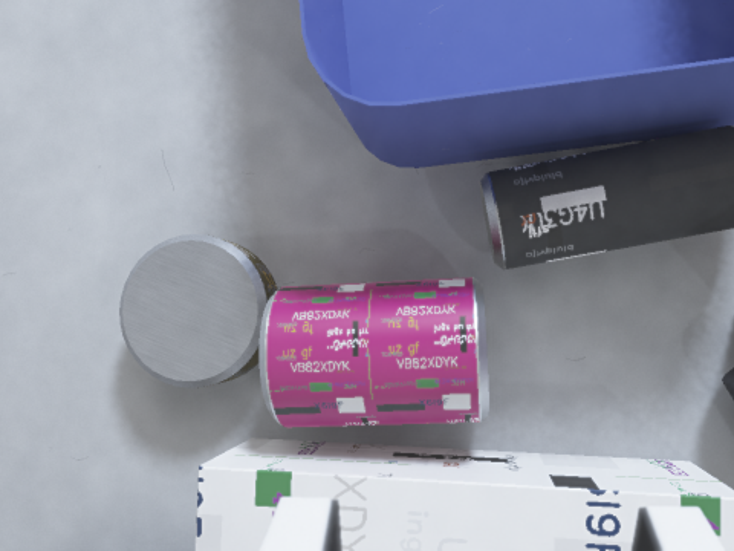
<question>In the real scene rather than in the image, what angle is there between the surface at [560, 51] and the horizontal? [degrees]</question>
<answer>0</answer>
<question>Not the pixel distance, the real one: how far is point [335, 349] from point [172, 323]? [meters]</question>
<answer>0.11</answer>
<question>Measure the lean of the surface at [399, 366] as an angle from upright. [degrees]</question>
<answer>82</answer>
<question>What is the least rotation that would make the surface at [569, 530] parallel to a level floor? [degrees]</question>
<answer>0</answer>
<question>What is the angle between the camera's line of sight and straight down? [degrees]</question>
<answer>10</answer>
